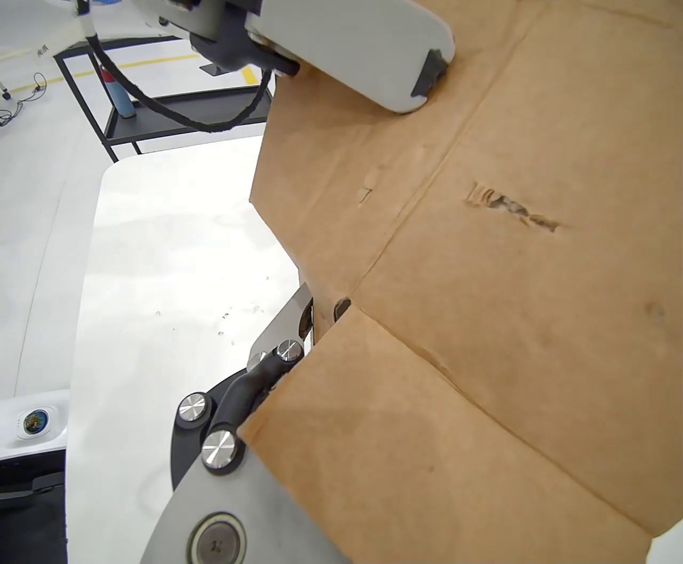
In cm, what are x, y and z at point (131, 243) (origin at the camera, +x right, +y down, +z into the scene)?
(-25.5, -5.3, 34.1)

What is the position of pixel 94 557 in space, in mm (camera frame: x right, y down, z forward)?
(-175, 210, 180)

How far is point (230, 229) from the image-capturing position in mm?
359

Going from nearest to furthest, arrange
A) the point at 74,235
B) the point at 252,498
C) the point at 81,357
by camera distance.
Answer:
the point at 252,498 → the point at 81,357 → the point at 74,235

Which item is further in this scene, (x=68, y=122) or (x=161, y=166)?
(x=68, y=122)

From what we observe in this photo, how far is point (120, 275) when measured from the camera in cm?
31.4

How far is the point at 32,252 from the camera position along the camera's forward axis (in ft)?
3.831

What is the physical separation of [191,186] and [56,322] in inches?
41.69

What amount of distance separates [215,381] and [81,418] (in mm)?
121

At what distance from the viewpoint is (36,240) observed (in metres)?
1.207

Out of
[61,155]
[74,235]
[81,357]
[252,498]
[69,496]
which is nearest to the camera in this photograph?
[252,498]

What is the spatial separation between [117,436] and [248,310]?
0.517 feet

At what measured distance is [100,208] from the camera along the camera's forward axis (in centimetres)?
37.6

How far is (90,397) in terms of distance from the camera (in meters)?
0.242

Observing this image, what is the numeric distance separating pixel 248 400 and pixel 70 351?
1.261 meters

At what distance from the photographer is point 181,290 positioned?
1.004 ft

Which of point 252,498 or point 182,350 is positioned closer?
point 252,498

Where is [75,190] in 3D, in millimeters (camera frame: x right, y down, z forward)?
(-1386, -525, 1394)

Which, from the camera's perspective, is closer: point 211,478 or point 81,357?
point 211,478

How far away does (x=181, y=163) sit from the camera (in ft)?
1.429

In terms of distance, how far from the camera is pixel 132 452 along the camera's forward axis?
0.221m

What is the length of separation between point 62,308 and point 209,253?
1151 millimetres

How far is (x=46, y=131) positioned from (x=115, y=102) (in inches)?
46.45
